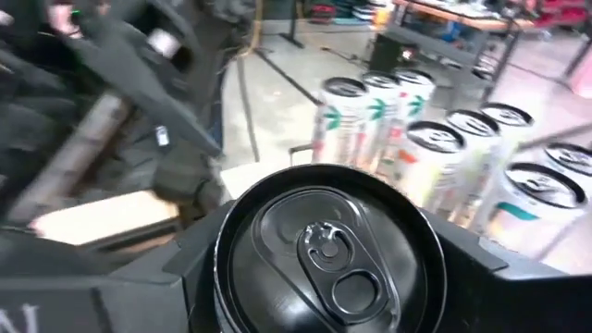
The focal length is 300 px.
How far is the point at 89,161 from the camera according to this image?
160 mm

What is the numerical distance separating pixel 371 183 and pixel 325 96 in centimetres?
27.4

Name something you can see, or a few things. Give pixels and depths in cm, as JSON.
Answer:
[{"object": "tall silver cylindrical can", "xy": [323, 254], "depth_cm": 7.2}]

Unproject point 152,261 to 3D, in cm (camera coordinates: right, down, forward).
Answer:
(-3.0, 2.1, 6.3)

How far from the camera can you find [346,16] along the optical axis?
16.702 feet

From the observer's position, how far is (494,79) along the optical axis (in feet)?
10.31

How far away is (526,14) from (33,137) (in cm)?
388.2

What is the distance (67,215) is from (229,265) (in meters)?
0.62

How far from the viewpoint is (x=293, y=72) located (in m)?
3.43

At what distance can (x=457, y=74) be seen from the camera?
3.11 meters

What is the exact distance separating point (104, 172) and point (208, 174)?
269 millimetres

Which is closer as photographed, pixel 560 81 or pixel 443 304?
pixel 443 304

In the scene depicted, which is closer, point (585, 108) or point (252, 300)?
point (252, 300)

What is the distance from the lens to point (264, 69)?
3545 millimetres

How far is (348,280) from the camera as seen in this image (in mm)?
69

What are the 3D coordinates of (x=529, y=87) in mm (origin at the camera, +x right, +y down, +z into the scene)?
(2884, -939, 3641)

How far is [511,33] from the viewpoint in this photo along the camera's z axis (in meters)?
2.82

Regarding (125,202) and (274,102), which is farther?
(274,102)
